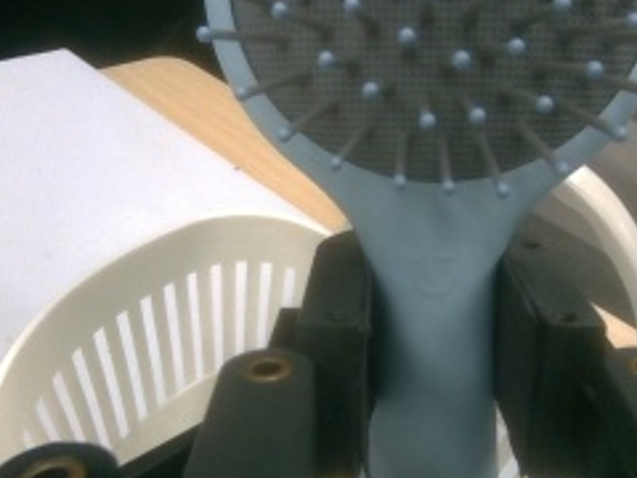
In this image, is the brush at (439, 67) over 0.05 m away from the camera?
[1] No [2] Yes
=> 2
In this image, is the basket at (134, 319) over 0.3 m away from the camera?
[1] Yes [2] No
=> 2
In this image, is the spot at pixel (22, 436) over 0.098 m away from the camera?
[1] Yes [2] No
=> 1
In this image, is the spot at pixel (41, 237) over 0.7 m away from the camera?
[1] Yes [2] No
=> 2
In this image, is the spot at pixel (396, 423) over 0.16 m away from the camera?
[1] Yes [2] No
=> 2
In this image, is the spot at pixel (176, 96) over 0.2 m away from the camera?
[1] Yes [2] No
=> 1
